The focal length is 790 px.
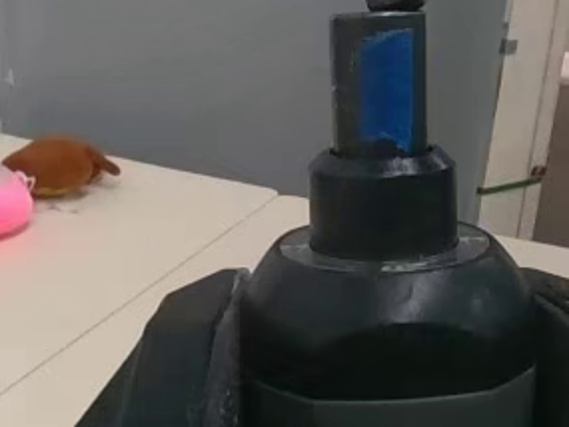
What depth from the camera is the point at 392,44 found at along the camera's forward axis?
0.257 feet

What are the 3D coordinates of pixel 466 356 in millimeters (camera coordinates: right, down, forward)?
(18, 14, 77)

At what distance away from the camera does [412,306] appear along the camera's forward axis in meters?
0.078

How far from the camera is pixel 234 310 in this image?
3.53 inches

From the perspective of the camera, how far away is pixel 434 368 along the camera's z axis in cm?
7.7

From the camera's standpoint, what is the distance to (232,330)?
8.7 centimetres

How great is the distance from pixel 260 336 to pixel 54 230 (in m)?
0.477

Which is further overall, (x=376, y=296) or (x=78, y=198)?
(x=78, y=198)

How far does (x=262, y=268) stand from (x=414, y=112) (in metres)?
0.025

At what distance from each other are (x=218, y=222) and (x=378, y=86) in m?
0.501

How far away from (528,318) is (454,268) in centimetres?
1.1

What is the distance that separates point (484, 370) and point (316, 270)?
0.020 m

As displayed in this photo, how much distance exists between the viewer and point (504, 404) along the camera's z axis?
0.080 meters

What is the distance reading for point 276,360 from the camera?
83mm

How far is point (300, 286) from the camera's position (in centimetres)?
8.3

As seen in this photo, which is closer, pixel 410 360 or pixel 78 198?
pixel 410 360

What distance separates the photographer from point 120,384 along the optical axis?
0.246 feet

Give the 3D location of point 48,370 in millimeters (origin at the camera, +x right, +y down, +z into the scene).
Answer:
(-112, 75, 379)

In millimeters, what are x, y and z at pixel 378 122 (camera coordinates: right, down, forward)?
(9, -9, 80)

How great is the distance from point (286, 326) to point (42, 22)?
804 mm
